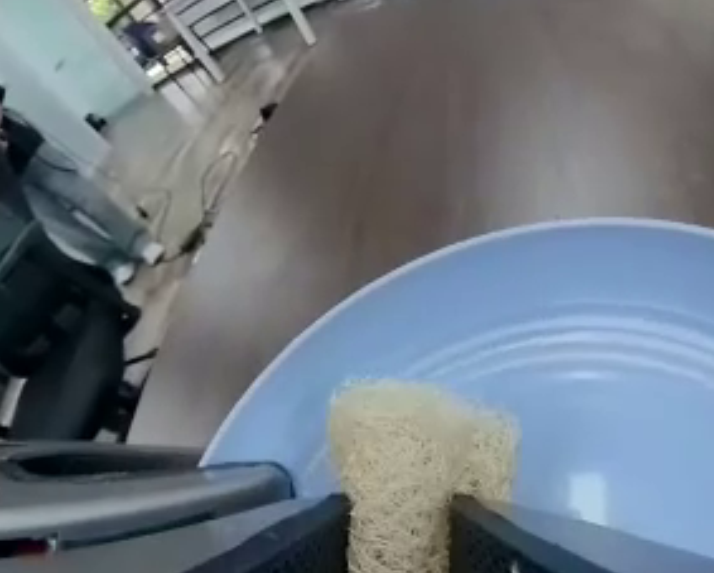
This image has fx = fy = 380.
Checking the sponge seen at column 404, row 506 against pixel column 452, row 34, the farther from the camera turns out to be pixel column 452, row 34.
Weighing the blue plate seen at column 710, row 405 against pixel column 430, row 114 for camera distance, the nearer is the blue plate seen at column 710, row 405.
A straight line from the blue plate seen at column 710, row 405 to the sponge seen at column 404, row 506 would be 9.6 cm long.
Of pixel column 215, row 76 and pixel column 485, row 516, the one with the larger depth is pixel column 215, row 76.
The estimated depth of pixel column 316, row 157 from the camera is 25.6 cm.
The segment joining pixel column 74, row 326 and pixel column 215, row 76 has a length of 267.8 cm.
